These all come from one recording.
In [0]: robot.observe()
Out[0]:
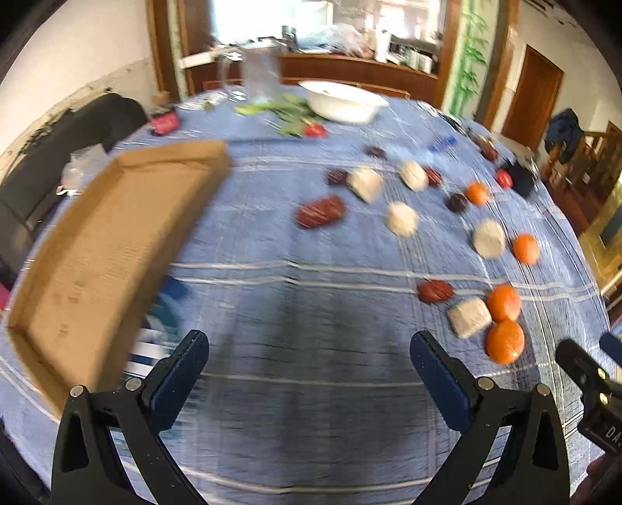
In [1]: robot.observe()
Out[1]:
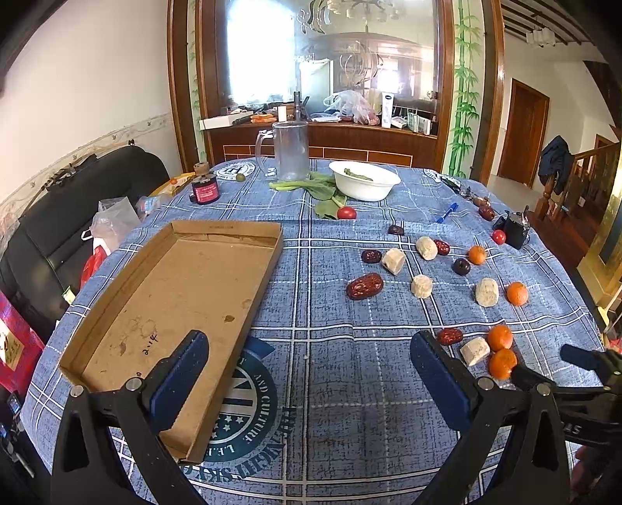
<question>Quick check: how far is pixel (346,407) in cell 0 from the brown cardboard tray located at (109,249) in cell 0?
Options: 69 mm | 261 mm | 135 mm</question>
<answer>261 mm</answer>
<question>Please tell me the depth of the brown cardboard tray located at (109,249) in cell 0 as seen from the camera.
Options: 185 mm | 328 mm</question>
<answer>185 mm</answer>
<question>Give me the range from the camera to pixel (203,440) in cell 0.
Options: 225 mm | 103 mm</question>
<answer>103 mm</answer>
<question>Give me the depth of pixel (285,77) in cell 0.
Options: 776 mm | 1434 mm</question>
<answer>776 mm</answer>
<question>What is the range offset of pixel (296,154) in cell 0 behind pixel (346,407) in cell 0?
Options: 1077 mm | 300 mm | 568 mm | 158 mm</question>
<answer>158 mm</answer>
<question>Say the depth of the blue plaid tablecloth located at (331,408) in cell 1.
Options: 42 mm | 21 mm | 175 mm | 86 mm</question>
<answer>175 mm</answer>
